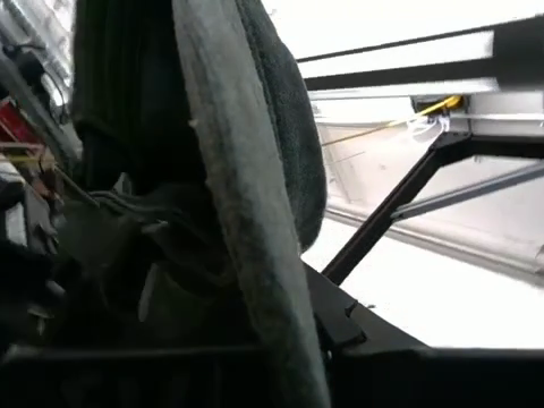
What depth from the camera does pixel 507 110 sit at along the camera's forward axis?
74.64 inches

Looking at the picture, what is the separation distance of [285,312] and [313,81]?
63.05 inches

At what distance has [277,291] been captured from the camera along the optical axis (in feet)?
0.21

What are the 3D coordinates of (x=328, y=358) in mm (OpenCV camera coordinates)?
(10, 27, 64)

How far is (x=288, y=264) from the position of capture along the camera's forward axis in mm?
68

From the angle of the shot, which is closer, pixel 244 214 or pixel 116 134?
pixel 244 214

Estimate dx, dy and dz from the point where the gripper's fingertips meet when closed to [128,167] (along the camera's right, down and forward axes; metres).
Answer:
(-0.050, -0.032, 0.008)

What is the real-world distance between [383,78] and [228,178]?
4.571ft

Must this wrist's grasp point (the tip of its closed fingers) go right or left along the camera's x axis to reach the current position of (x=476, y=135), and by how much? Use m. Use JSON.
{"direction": "right", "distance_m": 0.382}

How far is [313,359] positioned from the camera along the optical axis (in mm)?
63

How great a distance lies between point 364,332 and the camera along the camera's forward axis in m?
0.06

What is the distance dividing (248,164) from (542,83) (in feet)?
4.06

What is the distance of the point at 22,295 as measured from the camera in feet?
0.59

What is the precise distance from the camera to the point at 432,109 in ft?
6.55

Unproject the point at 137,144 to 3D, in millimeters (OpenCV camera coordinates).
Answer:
(-44, -19, 117)

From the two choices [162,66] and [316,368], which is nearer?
[316,368]

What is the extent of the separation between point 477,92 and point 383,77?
0.31 meters

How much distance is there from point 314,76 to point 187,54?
1.58 metres

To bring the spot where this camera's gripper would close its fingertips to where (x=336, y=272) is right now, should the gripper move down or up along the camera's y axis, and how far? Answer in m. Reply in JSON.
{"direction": "down", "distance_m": 0.104}

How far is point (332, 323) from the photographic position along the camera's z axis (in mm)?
67

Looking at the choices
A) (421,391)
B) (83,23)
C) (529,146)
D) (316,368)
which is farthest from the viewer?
(529,146)

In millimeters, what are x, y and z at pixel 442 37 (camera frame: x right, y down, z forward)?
(511, -500, 1136)

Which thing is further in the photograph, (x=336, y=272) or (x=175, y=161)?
(x=336, y=272)

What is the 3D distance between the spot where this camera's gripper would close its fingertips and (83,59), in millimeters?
90

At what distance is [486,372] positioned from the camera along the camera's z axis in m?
0.04

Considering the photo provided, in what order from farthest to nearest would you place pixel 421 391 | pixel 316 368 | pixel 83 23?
pixel 83 23 → pixel 316 368 → pixel 421 391
